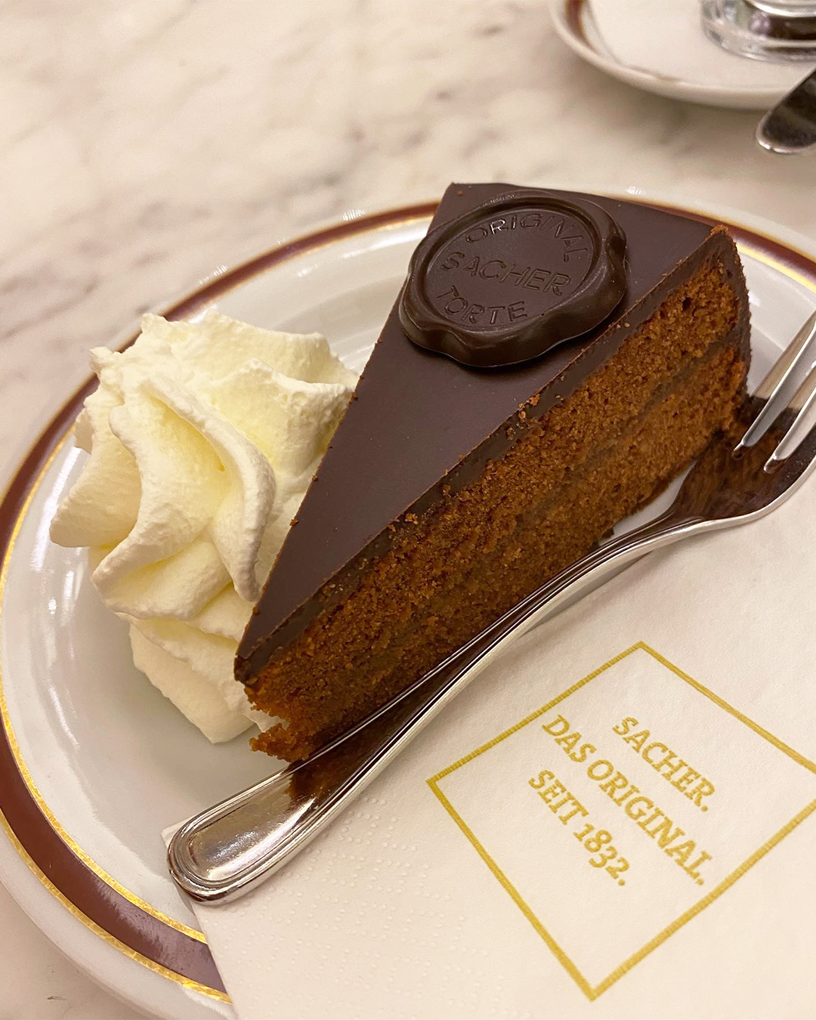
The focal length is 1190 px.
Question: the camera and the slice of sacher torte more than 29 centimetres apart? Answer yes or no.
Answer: No

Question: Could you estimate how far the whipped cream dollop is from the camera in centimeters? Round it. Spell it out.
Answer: Nineteen centimetres

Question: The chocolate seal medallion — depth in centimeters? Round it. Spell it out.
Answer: Nineteen centimetres

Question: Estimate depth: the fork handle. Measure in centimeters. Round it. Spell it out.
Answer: Eighteen centimetres

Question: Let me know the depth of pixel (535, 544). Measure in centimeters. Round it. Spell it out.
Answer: Twenty centimetres

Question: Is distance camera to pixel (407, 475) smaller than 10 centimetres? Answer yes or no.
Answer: No

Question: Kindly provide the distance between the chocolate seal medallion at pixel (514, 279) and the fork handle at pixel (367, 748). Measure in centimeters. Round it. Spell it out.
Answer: Eight centimetres

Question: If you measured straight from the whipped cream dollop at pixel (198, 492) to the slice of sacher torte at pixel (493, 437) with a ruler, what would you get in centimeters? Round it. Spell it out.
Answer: Five centimetres

